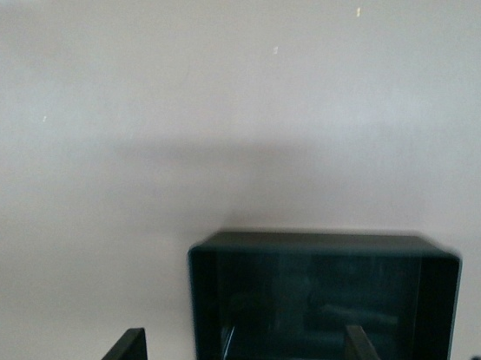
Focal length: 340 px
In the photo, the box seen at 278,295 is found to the right of the gripper.
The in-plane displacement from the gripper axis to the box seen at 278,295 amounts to 1.2 inches right and 4.2 inches down.
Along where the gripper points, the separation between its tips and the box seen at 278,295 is 12.9 inches.
